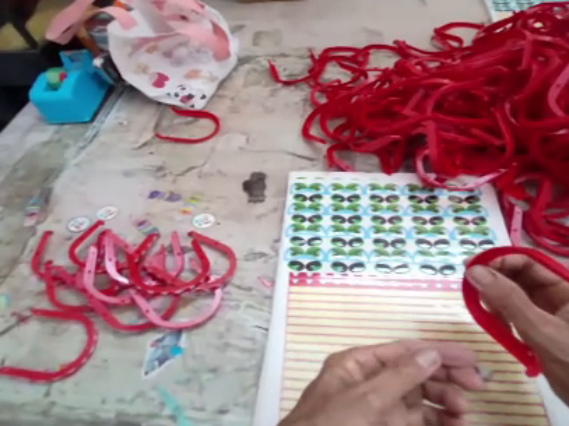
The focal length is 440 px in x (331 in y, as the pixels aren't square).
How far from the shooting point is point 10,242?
504mm

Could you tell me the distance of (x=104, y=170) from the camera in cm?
56.5

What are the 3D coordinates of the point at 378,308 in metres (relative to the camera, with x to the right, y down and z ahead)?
(0.082, 0.109, 0.404)

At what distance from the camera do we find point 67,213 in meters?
0.52

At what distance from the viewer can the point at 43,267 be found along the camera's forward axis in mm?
467

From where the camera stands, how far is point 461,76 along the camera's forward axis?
0.46 metres

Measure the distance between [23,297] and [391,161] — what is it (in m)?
0.44

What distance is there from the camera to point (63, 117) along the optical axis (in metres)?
0.61

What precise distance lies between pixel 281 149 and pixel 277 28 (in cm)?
40.9

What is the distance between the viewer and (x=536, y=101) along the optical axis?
0.43m

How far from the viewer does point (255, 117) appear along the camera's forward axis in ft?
1.99

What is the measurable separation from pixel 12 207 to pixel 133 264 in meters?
0.22

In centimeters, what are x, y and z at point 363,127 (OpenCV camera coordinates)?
(9.4, -13.9, 51.9)

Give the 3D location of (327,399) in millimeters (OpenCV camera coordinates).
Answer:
(23, 131, 256)

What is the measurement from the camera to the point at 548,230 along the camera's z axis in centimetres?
43.8

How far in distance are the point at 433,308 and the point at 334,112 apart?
0.33 m
